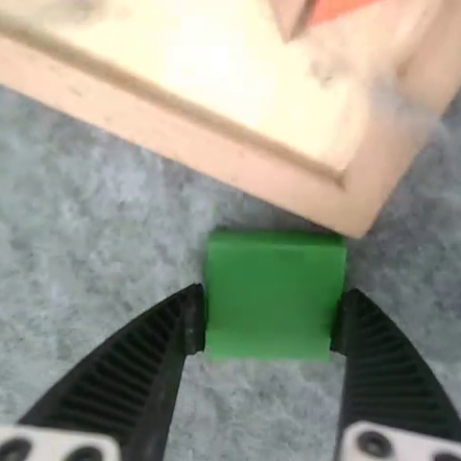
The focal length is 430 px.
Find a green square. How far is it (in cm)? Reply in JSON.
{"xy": [273, 283], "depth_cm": 11.4}
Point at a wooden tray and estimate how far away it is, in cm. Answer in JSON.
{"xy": [301, 122], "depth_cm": 10.2}
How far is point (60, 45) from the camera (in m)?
0.096
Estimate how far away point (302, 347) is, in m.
0.121
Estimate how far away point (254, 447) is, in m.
0.146
